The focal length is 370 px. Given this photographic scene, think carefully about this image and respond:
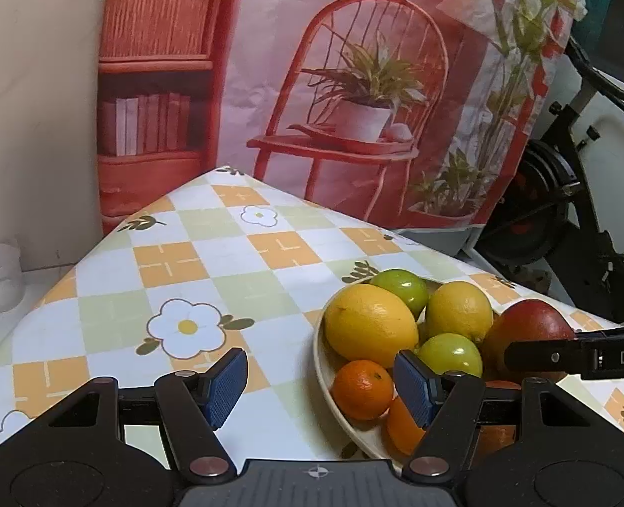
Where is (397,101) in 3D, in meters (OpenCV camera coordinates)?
(0.192, -0.347, 0.784)

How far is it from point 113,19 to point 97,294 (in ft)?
1.457

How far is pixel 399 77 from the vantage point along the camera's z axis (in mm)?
746

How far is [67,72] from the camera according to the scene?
63.8 cm

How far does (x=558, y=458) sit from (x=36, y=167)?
3.364ft

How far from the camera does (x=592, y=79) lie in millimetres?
798

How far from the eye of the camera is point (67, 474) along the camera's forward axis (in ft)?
0.157

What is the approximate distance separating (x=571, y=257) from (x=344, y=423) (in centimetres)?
131.1

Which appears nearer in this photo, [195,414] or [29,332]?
[195,414]

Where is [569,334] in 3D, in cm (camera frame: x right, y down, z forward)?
(17.4, 5.4, 20.5)

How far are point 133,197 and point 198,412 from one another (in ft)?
2.081

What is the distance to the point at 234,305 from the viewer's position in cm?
28.3

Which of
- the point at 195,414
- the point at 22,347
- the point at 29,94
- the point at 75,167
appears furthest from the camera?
the point at 75,167

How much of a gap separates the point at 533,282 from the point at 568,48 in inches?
37.09

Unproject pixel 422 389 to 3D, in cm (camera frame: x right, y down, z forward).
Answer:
(3.4, 4.2, 10.7)

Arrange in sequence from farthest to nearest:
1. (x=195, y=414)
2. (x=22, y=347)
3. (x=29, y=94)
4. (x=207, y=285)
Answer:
(x=29, y=94), (x=207, y=285), (x=22, y=347), (x=195, y=414)

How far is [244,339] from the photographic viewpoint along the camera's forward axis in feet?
0.845

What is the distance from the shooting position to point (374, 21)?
63.1cm

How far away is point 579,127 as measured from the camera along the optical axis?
3.394ft

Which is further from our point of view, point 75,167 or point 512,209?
point 512,209

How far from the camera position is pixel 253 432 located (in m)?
0.200

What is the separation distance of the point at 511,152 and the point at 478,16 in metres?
0.524
